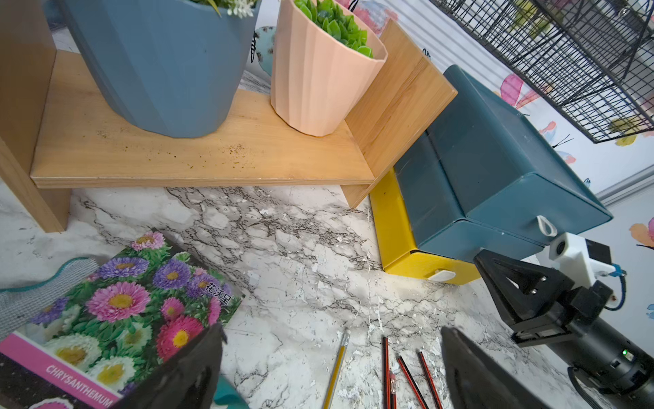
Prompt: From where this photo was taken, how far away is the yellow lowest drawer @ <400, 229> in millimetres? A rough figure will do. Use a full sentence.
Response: The range from the camera to the yellow lowest drawer @ <400, 229> is 332 millimetres.

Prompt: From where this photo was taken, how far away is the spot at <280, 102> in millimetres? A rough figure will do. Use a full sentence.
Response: The range from the camera to the spot at <280, 102> is 299 millimetres.

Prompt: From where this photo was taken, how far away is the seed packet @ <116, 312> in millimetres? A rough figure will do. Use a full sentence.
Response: The range from the camera to the seed packet @ <116, 312> is 183 millimetres.

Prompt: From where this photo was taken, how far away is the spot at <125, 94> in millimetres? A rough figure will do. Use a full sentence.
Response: The range from the camera to the spot at <125, 94> is 182 millimetres.

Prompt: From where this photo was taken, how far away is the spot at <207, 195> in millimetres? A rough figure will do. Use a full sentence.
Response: The range from the camera to the spot at <207, 195> is 294 millimetres.

